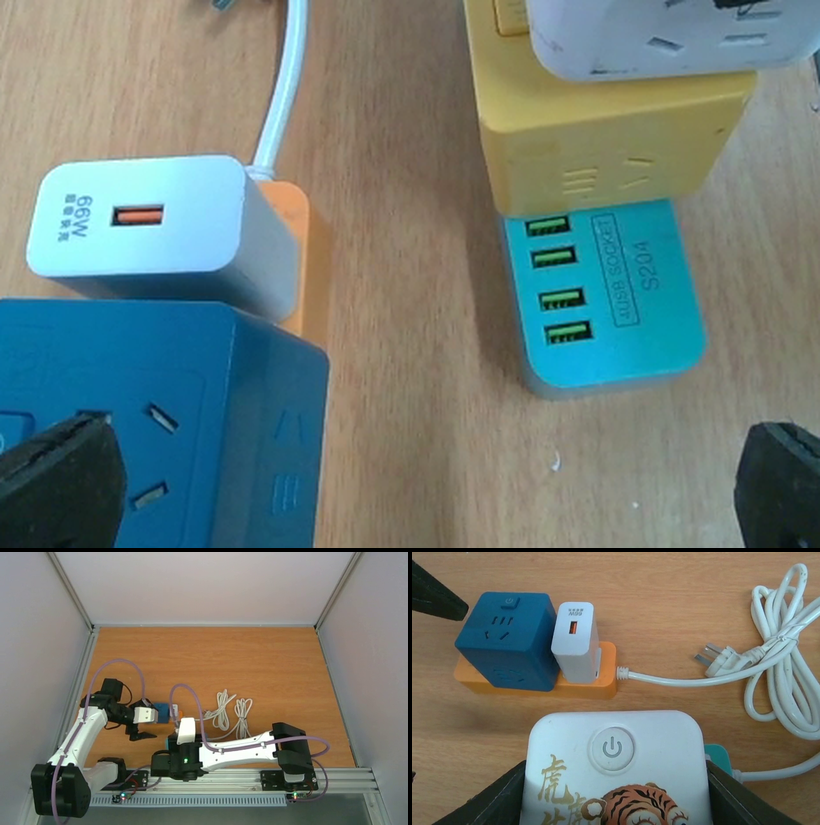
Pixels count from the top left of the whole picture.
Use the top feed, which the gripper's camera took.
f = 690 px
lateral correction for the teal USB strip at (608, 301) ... Right
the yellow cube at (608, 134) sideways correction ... Right: 3.9 cm
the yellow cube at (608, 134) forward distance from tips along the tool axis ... 7.6 cm
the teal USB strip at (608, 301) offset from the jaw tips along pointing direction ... 9.0 cm
